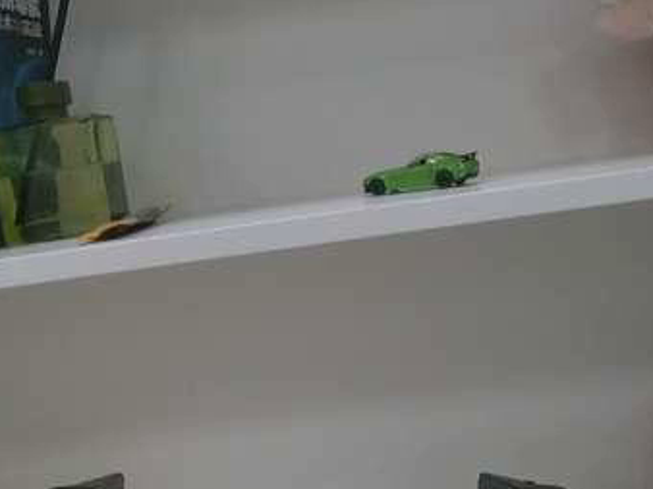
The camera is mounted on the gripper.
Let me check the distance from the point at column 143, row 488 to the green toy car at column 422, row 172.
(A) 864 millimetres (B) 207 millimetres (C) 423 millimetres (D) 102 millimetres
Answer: C
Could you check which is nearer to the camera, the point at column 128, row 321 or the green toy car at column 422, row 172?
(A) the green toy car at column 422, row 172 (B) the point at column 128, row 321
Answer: A
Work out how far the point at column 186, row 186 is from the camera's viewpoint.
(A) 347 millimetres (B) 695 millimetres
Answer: B
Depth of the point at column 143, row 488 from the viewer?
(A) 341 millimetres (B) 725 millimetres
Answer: B
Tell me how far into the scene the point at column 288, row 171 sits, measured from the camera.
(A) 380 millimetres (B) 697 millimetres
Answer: B
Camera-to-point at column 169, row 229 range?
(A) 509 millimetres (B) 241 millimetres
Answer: A
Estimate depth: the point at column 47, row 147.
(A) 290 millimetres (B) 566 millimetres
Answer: B
